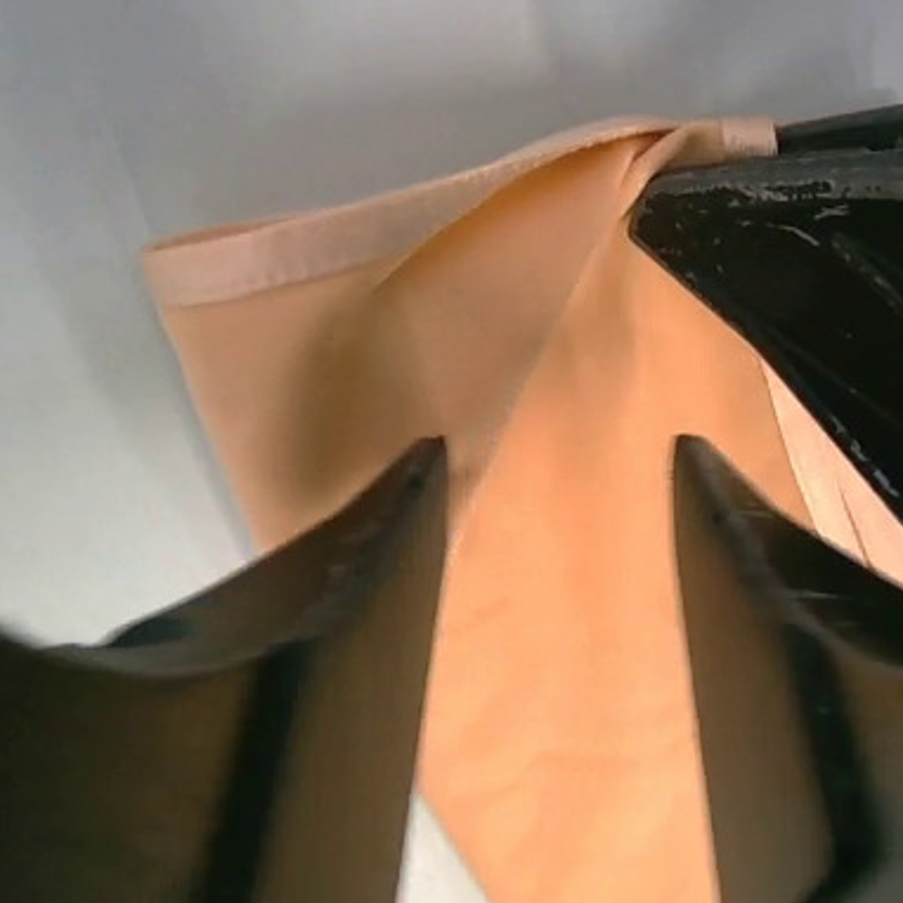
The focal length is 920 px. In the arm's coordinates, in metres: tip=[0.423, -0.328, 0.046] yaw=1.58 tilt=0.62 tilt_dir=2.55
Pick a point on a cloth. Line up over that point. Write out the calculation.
Cloth: pixel (514, 341)
Going straight down, the gripper lands at: (520, 409)
Gap right in the image ≈ -0.001 m
Gap up in the image ≈ 0.014 m
Image right, in the arm's axes = (cos(yaw), sin(yaw)) = (cos(1.58), sin(1.58)) = (-0.009, 1.000)
Image up, in the arm's axes = (-sin(yaw), cos(yaw)) = (-1.000, -0.009)
Move = gap right · image right + gap up · image up = -0.001 · (-0.009, 1.000) + 0.014 · (-1.000, -0.009) = (-0.014, -0.001) m
Goal = tip + move = (0.423, -0.328) + (-0.014, -0.001) = (0.409, -0.329) m
Length of the move = √((-0.014)² + (-0.001)²) = 0.014 m
Already lined up (within 0.02 m)? 0.014 < 0.02, so yes
